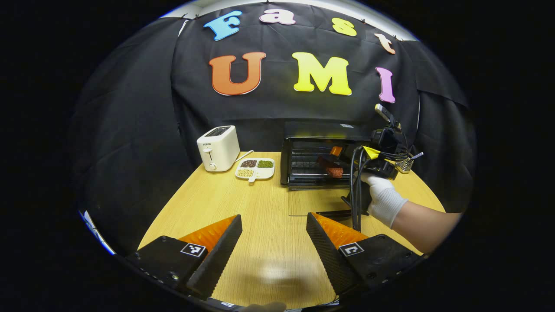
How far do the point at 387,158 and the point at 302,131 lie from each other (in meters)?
0.272

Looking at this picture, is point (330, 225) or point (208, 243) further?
point (330, 225)

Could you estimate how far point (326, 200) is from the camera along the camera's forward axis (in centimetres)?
39.9

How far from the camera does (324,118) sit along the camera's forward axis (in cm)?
70.0

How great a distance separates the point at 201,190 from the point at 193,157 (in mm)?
458

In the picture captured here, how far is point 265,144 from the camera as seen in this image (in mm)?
762

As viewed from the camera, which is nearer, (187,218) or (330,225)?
(330,225)

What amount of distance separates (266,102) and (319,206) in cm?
60.2

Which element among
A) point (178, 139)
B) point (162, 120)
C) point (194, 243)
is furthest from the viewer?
point (178, 139)

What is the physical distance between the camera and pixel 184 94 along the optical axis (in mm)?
565

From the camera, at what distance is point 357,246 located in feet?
0.208

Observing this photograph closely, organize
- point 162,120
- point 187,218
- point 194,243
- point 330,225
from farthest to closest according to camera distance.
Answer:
point 162,120
point 187,218
point 330,225
point 194,243

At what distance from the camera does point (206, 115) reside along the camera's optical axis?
2.168ft

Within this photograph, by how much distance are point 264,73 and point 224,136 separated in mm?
437

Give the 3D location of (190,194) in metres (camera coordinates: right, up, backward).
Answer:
(-0.301, -0.141, -0.406)

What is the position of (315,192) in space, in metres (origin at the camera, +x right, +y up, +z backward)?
(0.132, -0.125, -0.439)

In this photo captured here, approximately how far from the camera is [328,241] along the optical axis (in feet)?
0.279

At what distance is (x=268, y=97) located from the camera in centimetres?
65.2

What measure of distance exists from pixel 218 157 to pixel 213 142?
2.70 inches

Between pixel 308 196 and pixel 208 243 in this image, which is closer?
pixel 208 243

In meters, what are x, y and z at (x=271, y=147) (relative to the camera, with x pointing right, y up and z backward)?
(-0.025, 0.074, -0.771)

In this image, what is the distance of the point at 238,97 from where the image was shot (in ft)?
2.098

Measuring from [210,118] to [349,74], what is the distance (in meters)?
0.844
